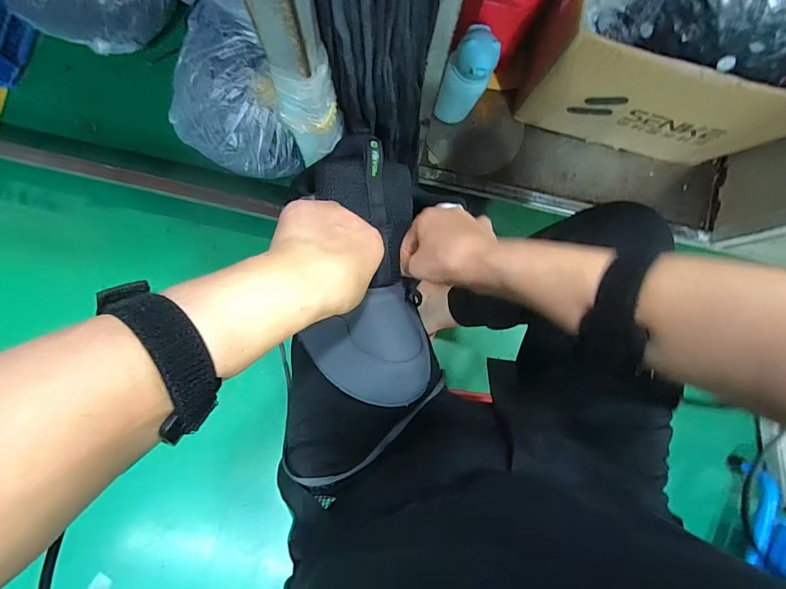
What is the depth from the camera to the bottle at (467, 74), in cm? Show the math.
Opposite edges: (488, 26), (446, 123)
Actual span across the line of sight ≈ 18.1 cm
Apparent span = √((488 − 446)² + (123 − 26)²) = 106 px
Focal length ≈ 390 px
Depth = focal length × actual span / apparent span = 390 × 18.1 / 106 = 66.6 cm
